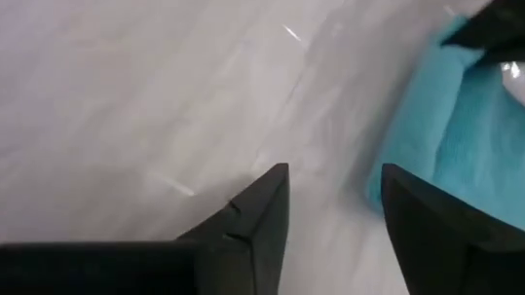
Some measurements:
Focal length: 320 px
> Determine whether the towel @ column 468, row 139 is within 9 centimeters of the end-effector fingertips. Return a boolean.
false
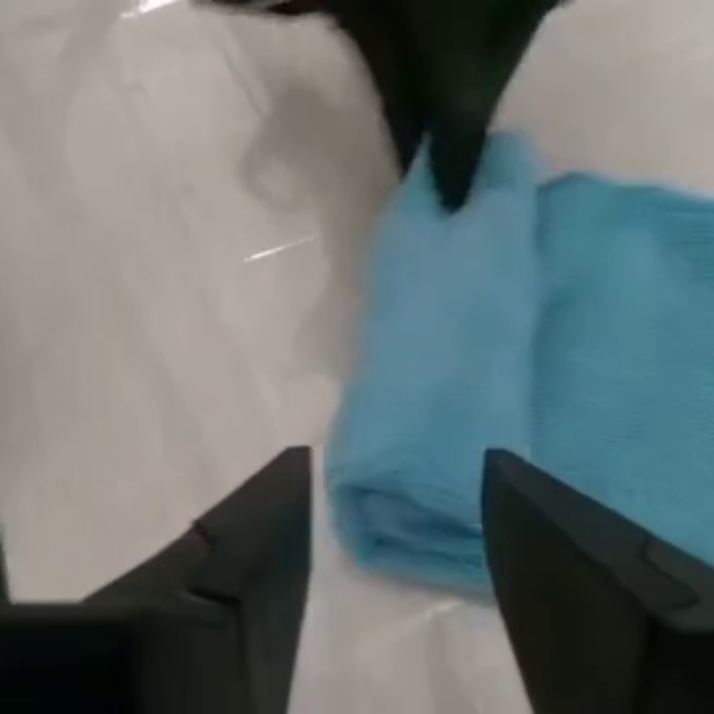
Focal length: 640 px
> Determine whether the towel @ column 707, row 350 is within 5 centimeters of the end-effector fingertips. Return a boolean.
false
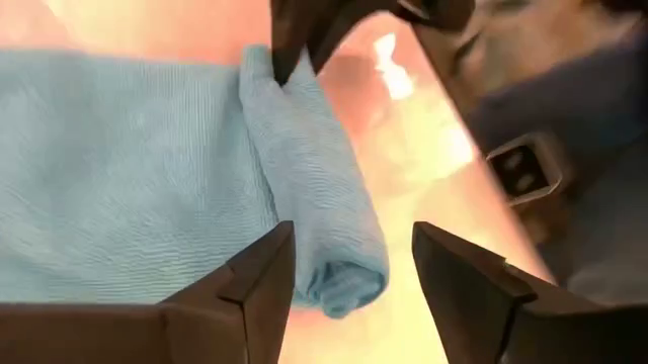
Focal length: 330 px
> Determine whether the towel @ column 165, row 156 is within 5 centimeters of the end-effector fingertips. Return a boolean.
false
